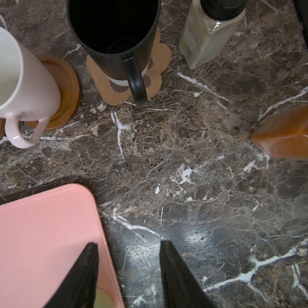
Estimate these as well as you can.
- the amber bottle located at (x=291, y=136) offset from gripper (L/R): right: 17 centimetres
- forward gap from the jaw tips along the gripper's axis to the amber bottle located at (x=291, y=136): 10 centimetres
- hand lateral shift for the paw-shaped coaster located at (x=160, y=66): right: 5 centimetres
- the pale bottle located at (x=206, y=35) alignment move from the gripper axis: right: 8 centimetres, up: 11 centimetres
